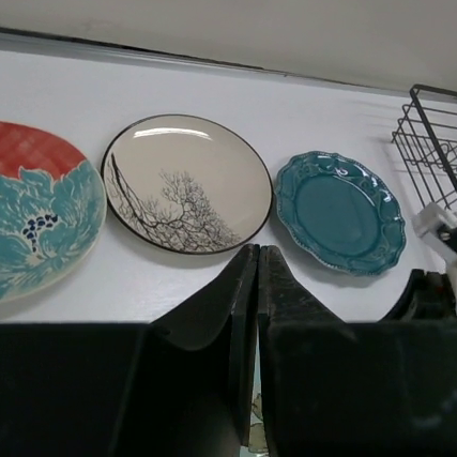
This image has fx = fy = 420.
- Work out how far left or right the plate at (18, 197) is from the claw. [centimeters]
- Probably 26.8 centimeters to the left.
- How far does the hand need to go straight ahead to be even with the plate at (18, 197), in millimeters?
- 206 millimeters.
